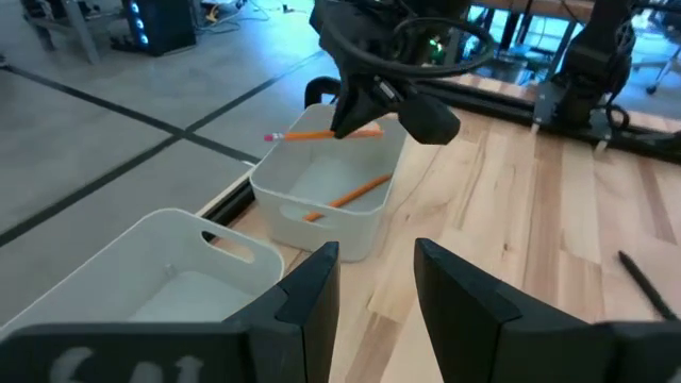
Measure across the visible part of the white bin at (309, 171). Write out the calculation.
True size ≈ 16.8 cm
Edge pixels: (263, 158), (388, 196)
Size in pixels = √((388 - 263)² + (196 - 158)²) = 131 px
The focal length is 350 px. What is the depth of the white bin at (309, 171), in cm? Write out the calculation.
Depth = focal length · true size / size in pixels = 350 · 16.8 / 131 = 44.9 cm
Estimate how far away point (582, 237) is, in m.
0.419
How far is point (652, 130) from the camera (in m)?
0.587
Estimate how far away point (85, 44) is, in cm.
266.5
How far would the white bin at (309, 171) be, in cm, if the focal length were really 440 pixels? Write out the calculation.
Depth = focal length · true size / size in pixels = 440 · 16.8 / 131 = 56.4 cm
